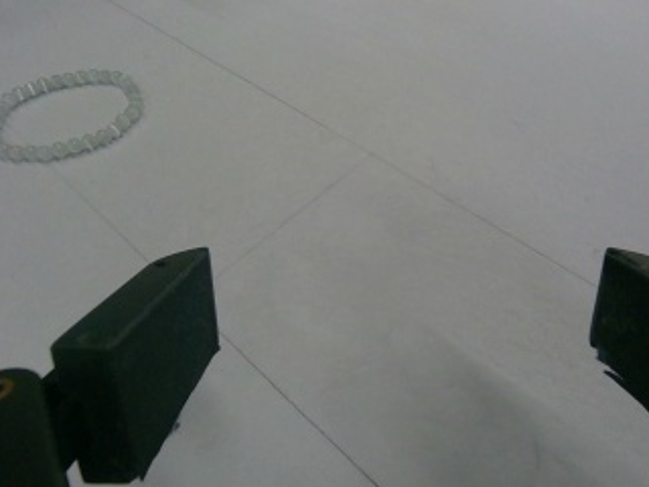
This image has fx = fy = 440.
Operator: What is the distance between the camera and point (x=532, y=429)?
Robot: 117 mm from the camera.
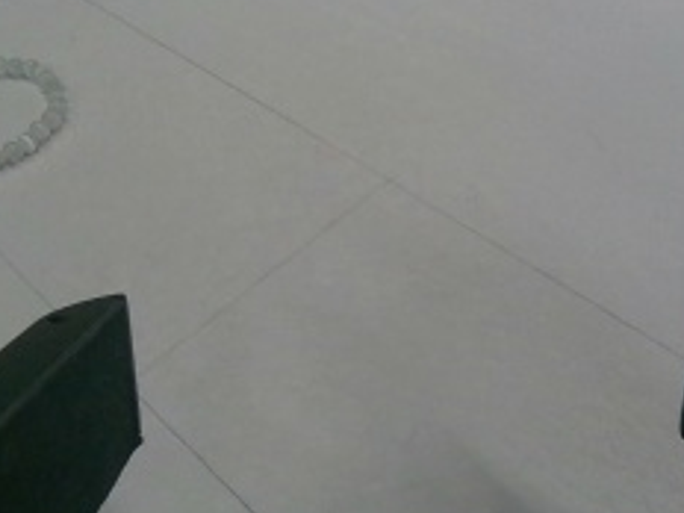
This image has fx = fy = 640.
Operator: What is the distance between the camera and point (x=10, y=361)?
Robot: 73 mm from the camera.
